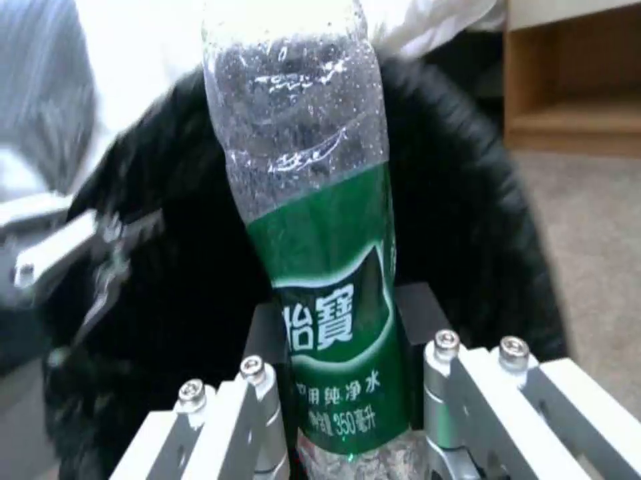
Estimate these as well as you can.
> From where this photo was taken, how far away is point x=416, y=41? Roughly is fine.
about 77cm
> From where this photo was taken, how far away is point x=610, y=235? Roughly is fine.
about 64cm
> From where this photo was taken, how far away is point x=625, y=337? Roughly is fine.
about 48cm
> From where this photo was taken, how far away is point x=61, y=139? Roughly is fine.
about 42cm
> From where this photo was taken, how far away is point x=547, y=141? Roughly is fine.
about 95cm
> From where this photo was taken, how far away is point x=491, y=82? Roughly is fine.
about 104cm
